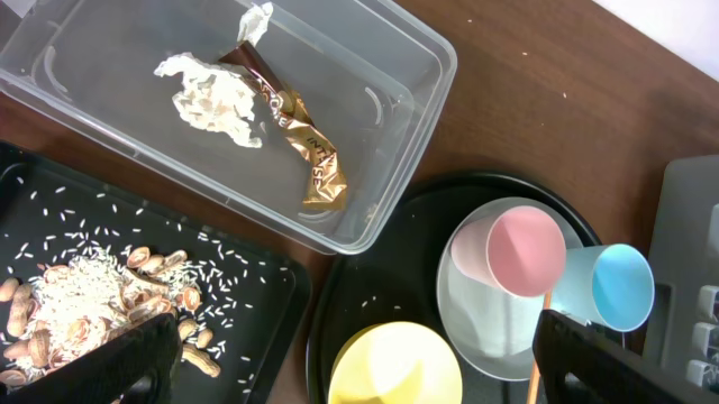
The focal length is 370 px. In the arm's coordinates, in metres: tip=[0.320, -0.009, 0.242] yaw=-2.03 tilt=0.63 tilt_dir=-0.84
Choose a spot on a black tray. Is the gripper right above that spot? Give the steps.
Black tray: pixel (261, 334)
Where the gripper would land: (286, 270)
Gap right in the image: about -0.019 m
Gap up in the image: about -0.058 m
Image right, in the arm's axes = (cos(yaw), sin(yaw)) = (cos(-2.03), sin(-2.03)) = (-0.443, -0.896)
Image up, in the arm's axes = (-sin(yaw), cos(yaw)) = (0.896, -0.443)
Move = gap right * image right + gap up * image up = -0.019 * (-0.443, -0.896) + (-0.058) * (0.896, -0.443) = (-0.044, 0.043) m
Target = tip + move = (0.320, -0.009) + (-0.044, 0.043) = (0.276, 0.034) m
Length of the move = sqrt((-0.044)^2 + 0.043^2) = 0.062 m
Lined up (within 0.02 m)? 0.062 >= 0.02, so no
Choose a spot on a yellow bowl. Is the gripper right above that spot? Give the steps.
Yellow bowl: pixel (396, 368)
Where the gripper would land: (286, 270)
Gap right in the image: about 0.108 m
Gap up in the image: about -0.094 m
Image right, in the arm's axes = (cos(yaw), sin(yaw)) = (cos(-2.03), sin(-2.03)) = (-0.443, -0.896)
Image up, in the arm's axes = (-sin(yaw), cos(yaw)) = (0.896, -0.443)
Move = gap right * image right + gap up * image up = 0.108 * (-0.443, -0.896) + (-0.094) * (0.896, -0.443) = (-0.132, -0.055) m
Target = tip + move = (0.320, -0.009) + (-0.132, -0.055) = (0.188, -0.064) m
Length of the move = sqrt((-0.132)^2 + (-0.055)^2) = 0.143 m
Lined up (within 0.02 m)? 0.143 >= 0.02, so no
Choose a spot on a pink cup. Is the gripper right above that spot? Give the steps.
Pink cup: pixel (508, 247)
Where the gripper would land: (286, 270)
Gap right in the image: about 0.188 m
Gap up in the image: about 0.024 m
Image right, in the arm's axes = (cos(yaw), sin(yaw)) = (cos(-2.03), sin(-2.03)) = (-0.443, -0.896)
Image up, in the arm's axes = (-sin(yaw), cos(yaw)) = (0.896, -0.443)
Move = gap right * image right + gap up * image up = 0.188 * (-0.443, -0.896) + 0.024 * (0.896, -0.443) = (-0.062, -0.179) m
Target = tip + move = (0.320, -0.009) + (-0.062, -0.179) = (0.258, -0.188) m
Length of the move = sqrt((-0.062)^2 + (-0.179)^2) = 0.189 m
Lined up (within 0.02 m)? 0.189 >= 0.02, so no
